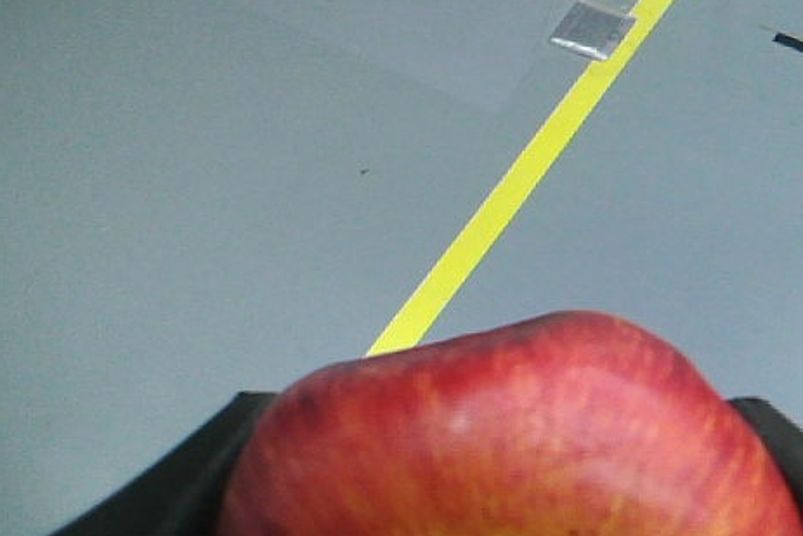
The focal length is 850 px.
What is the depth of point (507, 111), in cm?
146.2
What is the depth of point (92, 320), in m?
1.336
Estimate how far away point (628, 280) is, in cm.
125.9
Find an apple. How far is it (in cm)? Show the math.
Location: (529, 503)
Opposite edges: (224, 499), (791, 499)
Span in pixels = 791 - 224 = 567 px
Physical span ≈ 6.2 cm
Distance = focal length × physical span / span in pixels = 850 × 6.2 / 567 = 9.3 cm
